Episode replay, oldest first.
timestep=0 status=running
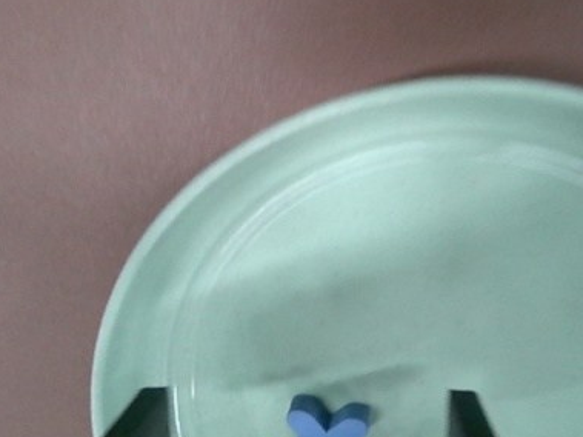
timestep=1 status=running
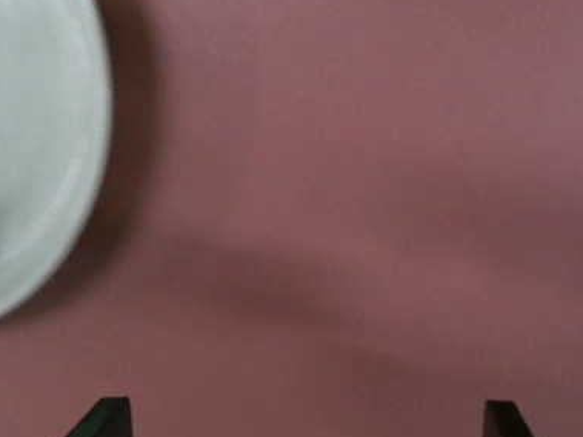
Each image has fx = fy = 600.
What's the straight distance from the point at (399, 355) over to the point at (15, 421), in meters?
0.169 m
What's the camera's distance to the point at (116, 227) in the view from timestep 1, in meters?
0.242 m
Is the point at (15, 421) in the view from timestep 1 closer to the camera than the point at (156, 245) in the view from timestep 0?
no
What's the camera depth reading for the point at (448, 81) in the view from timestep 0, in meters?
0.124 m
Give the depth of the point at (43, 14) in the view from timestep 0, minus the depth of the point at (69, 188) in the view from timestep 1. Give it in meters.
-0.065 m
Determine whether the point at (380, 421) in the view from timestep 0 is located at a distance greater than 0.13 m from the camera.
yes
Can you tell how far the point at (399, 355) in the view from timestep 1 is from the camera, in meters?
0.237 m
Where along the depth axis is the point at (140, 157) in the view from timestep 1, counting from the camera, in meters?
0.234 m
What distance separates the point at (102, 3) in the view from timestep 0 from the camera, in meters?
0.162 m
